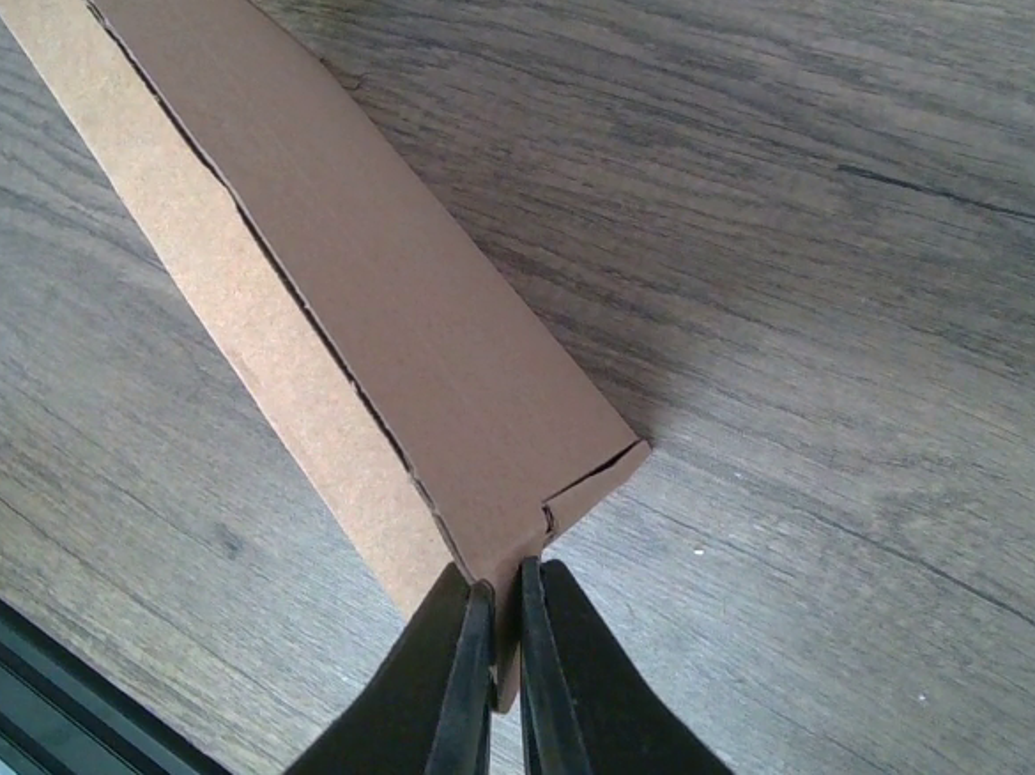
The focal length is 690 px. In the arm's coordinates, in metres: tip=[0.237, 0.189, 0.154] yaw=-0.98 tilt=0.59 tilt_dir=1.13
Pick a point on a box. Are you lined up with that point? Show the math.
Box: at (455, 439)
Spot straight below the gripper: (506, 598)
Offset right in the image ≈ -0.018 m
Offset up in the image ≈ 0.020 m
Image right, in the arm's axes = (cos(yaw), sin(yaw)) = (cos(-0.98), sin(-0.98)) = (0.557, -0.830)
Image up, in the arm's axes = (-sin(yaw), cos(yaw)) = (0.830, 0.557)
Move = offset right · image right + offset up · image up = -0.018 · (0.557, -0.830) + 0.020 · (0.830, 0.557) = (0.007, 0.026) m
Goal = tip + move = (0.237, 0.189) + (0.007, 0.026) = (0.244, 0.215) m
Length of the move = √(0.007² + 0.026²) = 0.027 m
Lined up (within 0.02 m)? 0.027 ≥ 0.02, so no
